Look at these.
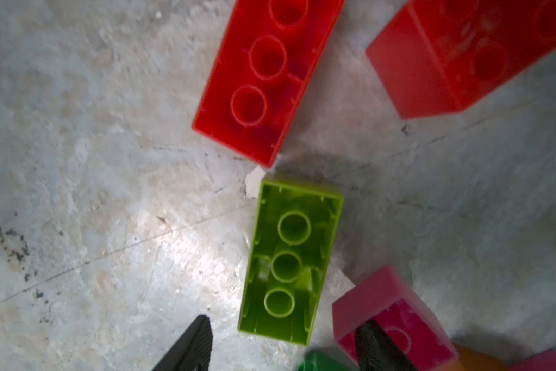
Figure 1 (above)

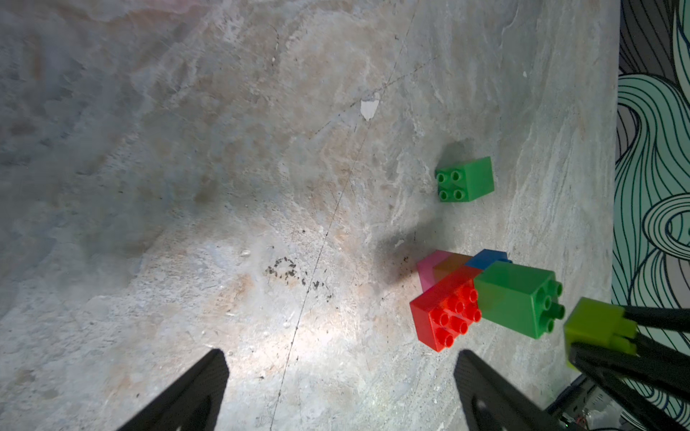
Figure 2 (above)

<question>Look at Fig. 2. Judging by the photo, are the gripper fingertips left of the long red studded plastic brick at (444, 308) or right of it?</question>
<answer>left</answer>
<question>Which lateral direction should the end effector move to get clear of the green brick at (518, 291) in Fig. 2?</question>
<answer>left</answer>
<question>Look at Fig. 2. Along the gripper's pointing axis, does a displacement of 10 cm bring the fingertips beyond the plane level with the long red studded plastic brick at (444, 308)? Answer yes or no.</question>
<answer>Yes.</answer>
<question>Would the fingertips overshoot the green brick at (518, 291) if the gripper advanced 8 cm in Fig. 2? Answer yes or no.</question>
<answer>Yes.</answer>
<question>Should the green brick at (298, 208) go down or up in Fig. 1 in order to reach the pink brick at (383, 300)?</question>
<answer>down</answer>
